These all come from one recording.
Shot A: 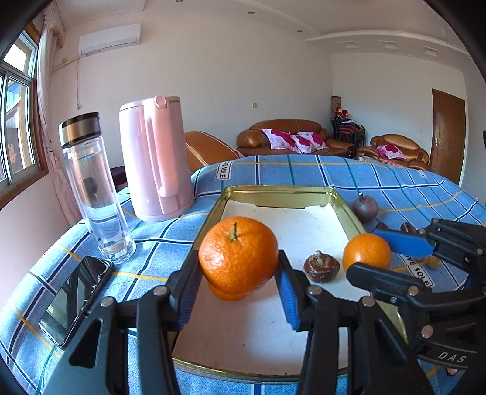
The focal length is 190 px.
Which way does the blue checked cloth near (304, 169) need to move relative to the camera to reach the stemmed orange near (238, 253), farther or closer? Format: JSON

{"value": "closer"}

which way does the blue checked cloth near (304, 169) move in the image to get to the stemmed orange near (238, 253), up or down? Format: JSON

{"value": "down"}

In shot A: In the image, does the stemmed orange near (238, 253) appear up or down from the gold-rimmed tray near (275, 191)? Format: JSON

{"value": "down"}

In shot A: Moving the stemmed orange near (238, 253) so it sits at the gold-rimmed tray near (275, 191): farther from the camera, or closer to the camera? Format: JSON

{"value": "farther"}

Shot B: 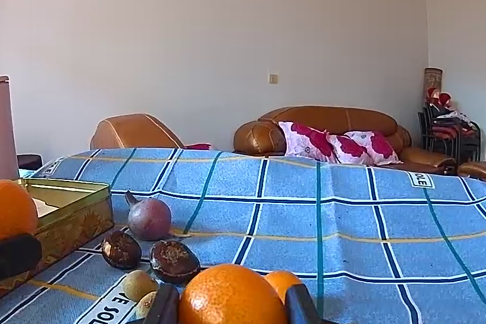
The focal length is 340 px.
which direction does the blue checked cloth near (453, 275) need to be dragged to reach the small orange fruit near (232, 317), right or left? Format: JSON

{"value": "left"}

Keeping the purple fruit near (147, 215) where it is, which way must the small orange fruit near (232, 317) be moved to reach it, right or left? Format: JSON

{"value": "left"}

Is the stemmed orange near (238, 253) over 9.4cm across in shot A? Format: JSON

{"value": false}

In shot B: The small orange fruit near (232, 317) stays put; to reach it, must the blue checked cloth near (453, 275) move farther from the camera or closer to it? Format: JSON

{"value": "closer"}

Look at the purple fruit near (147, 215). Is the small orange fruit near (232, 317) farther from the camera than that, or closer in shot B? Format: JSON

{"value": "closer"}

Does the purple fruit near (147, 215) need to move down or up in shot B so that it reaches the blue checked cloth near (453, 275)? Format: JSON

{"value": "down"}

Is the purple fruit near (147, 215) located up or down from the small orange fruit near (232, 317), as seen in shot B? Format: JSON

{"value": "up"}

